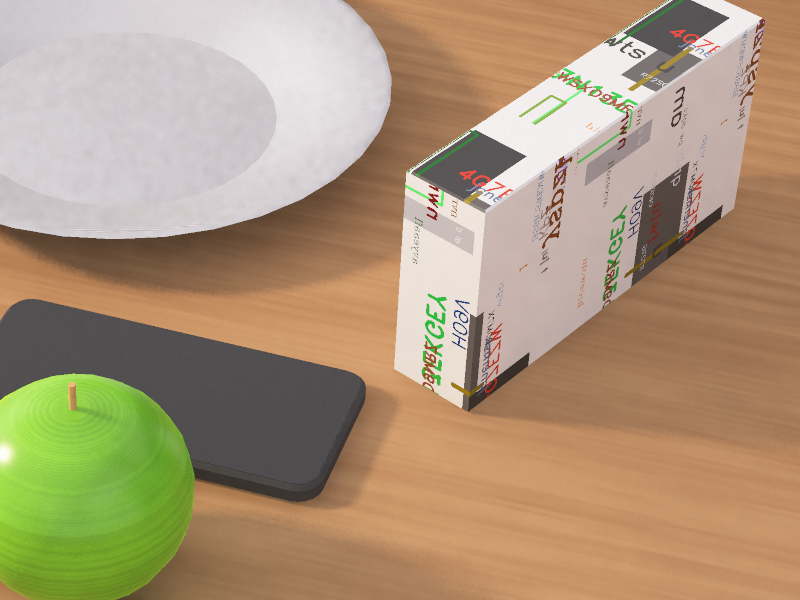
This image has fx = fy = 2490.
From where this photo was taken, how far away is the surface at (127, 65)? A rough figure will do. Say it as you would aloud. One thousand ninety-two millimetres.
please estimate depth for the phone located at (204, 391)
A rough figure will do. Say it as you would aloud. Nine hundred eighteen millimetres.
Which of these is closer to the viewer: the surface at (178, 129) or the box located at (572, 195)? The box located at (572, 195).
